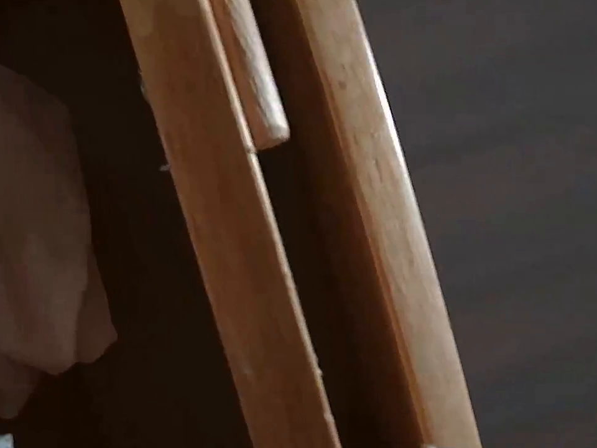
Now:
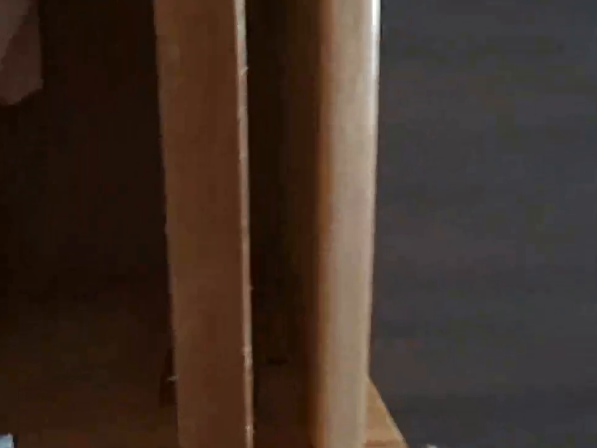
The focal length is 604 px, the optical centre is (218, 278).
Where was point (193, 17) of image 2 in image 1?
[260, 333]
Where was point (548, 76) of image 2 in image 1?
[586, 139]
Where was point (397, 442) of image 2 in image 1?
out of view
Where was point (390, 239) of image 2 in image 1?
[480, 343]
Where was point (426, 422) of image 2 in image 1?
out of view
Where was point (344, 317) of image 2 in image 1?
out of view
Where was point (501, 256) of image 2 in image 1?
out of view
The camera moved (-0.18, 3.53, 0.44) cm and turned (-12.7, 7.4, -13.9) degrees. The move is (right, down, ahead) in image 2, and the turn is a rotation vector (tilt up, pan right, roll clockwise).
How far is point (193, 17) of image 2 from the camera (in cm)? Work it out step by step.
Match in image 1: (260, 333)
Lens distortion: small
Corrected for the turn = (260, 333) rotated by (12.7, -7.4, 13.9) degrees = (184, 199)
Parallax in y = 199 − 17 = 182 px
Pixels from centre = 199 − 278 = -79 px
Depth = (focal length × move down − pixels from centre × move ahead) / parallax = (604 × 3.53 − (-79) × 0.44) / 182 = (2132.12 − (-34.76)) / 182 = 2166.88 / 182 = 11.9 cm
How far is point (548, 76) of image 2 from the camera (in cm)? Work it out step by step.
Match in image 1: (586, 139)
Lens distortion: too large to triangulate
Estimated depth ≈ 96.8 cm
